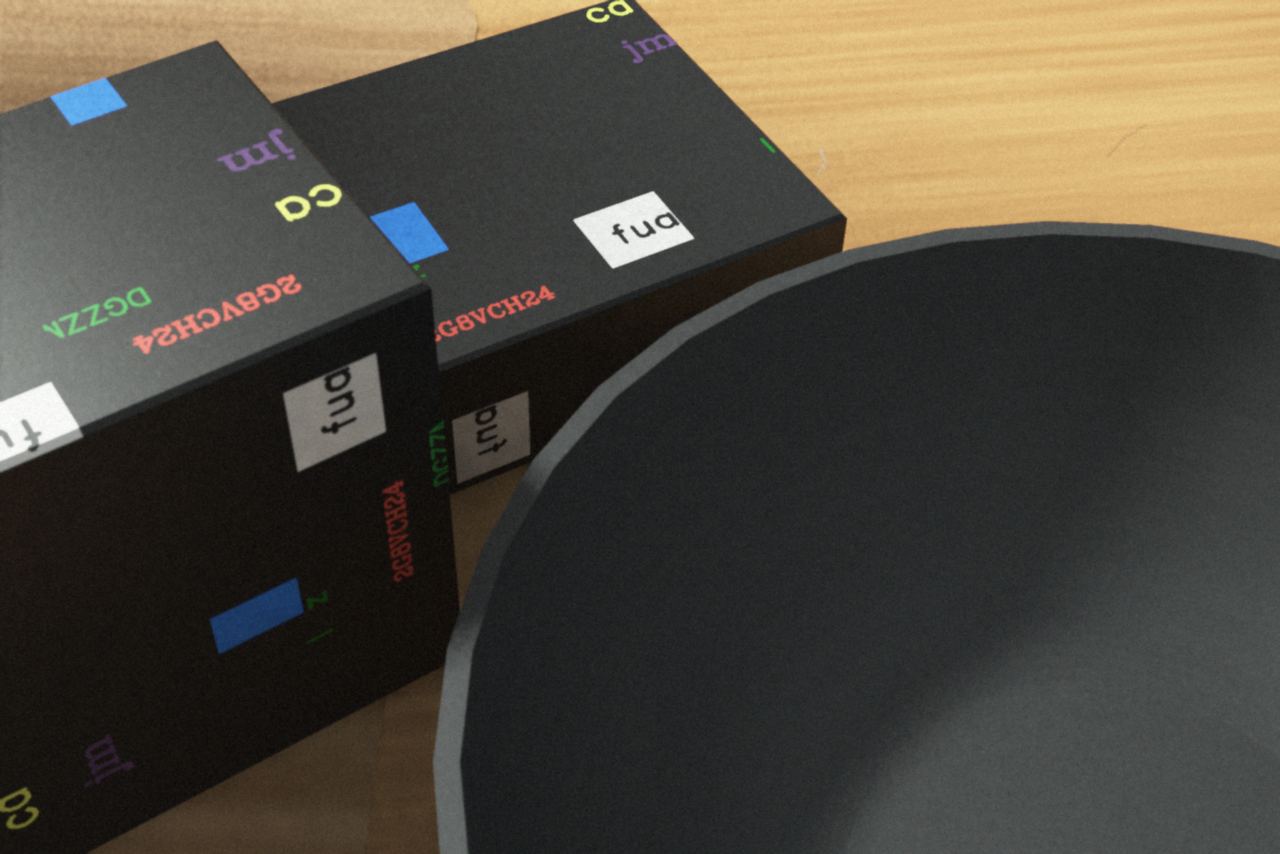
Q: Point (911, 679) — depth, in inches? Round it.
A: 10 inches.
Q: Range to the box at (561, 209), in inches? Round it.
A: 11 inches.
Q: From the camera's point of view, is point (776, 598) or point (393, 56) farther away?
A: Point (393, 56).
Q: What's the 3D distance point (776, 598) to the box at (561, 209), in inches? Round it.
A: 3 inches.
Q: Point (1183, 543) — depth, in inches? Round it.
A: 11 inches.
Q: Which lies at a shorter distance from the camera: point (1049, 304) or point (544, 585)?
A: Point (544, 585).
Q: Estimate how far from the lens point (696, 537) is. Report lengths in inches. Round it.
A: 10 inches.
Q: How distant is point (393, 56) from point (911, 679), in inches? Round it.
A: 7 inches.
